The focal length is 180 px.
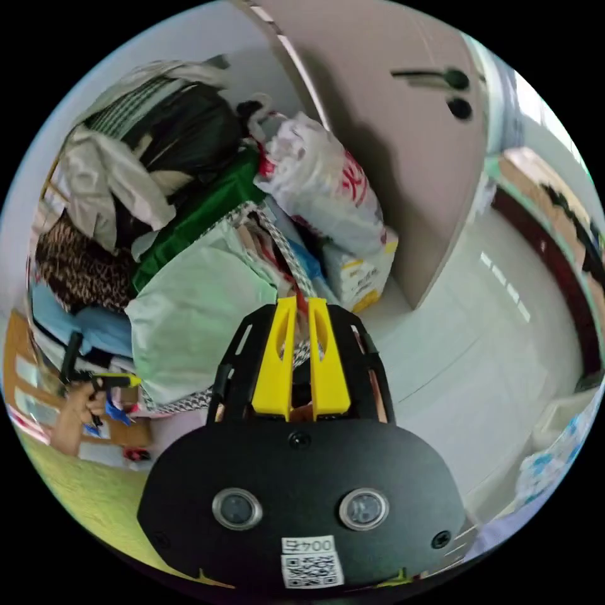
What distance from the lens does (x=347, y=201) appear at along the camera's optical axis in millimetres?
418

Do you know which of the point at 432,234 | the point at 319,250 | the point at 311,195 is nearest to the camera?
the point at 311,195

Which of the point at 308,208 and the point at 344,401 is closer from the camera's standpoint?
the point at 344,401

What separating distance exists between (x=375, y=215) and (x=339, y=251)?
0.18 m

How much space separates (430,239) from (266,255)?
1.909 ft

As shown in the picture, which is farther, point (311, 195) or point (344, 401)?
point (311, 195)

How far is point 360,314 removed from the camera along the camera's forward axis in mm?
1051

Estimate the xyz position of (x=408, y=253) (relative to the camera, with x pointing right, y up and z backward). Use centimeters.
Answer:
(48.3, 25.2, -71.8)

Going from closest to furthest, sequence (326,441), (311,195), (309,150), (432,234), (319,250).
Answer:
1. (326,441)
2. (309,150)
3. (311,195)
4. (432,234)
5. (319,250)

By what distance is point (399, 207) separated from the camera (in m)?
0.58

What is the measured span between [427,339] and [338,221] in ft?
2.78

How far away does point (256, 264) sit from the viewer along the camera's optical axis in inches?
12.22

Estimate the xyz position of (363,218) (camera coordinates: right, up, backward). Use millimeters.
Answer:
(174, 263, -468)

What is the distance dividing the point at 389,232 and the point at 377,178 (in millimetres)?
276

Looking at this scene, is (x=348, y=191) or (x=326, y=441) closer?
(x=326, y=441)

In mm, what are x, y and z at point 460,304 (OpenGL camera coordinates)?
(954, 19, -828)

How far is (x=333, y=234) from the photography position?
51.3 cm

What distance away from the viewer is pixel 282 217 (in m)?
0.51

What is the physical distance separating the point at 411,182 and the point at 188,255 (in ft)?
2.25

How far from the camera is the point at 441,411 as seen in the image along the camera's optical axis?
698mm

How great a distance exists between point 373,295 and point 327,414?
37.27 inches

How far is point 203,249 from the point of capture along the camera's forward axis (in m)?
0.32

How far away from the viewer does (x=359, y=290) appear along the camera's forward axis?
0.80 metres
